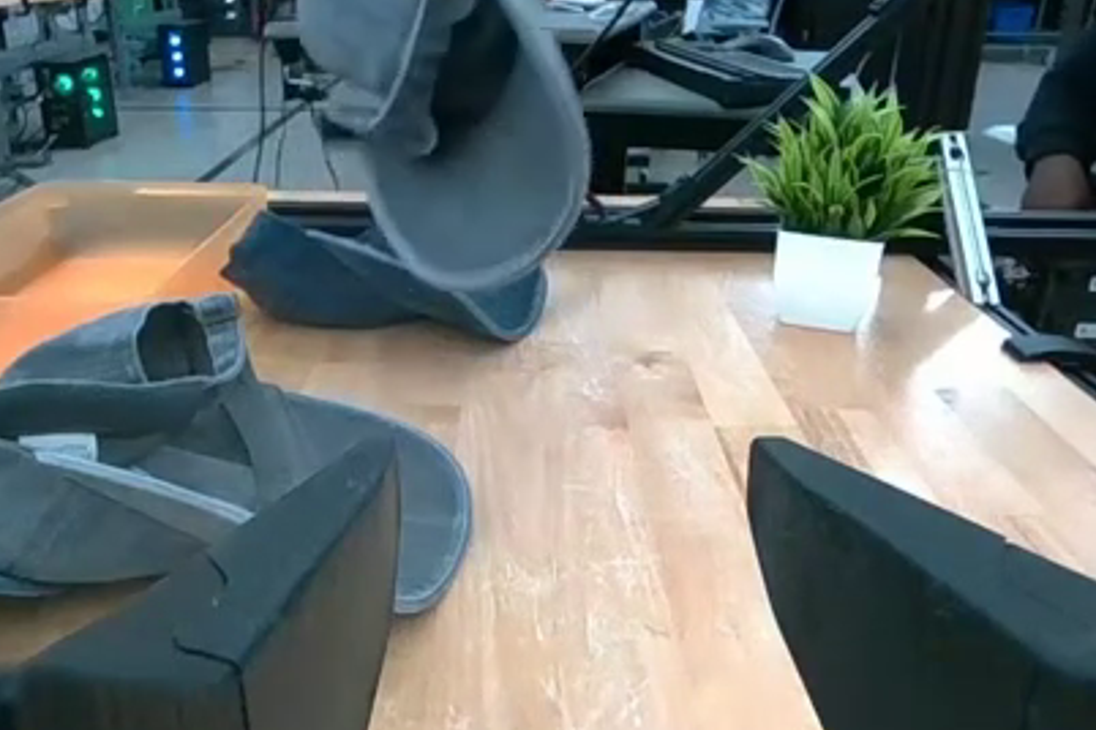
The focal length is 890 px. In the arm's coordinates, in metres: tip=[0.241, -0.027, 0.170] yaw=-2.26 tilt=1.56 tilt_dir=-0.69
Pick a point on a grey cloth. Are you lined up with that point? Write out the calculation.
Grey cloth: at (88, 429)
Where the gripper would land if lowered straight down: below the picture
Gap right in the picture ≈ -0.173 m
Gap up in the picture ≈ 0.229 m
Picture right, in the arm's axes = (cos(yaw), sin(yaw)) = (cos(-2.26), sin(-2.26)) = (-0.636, -0.772)
Picture up, in the arm's axes = (-sin(yaw), cos(yaw)) = (0.772, -0.636)
Move = gap right × picture right + gap up × picture up = -0.173 × (-0.636, -0.772) + 0.229 × (0.772, -0.636) = (0.287, -0.012) m
Target = tip + move = (0.241, -0.027) + (0.287, -0.012) = (0.528, -0.039) m
Length of the move = √(0.287² + (-0.012)²) = 0.287 m
Lined up (within 0.02 m)? 0.287 ≥ 0.02, so no
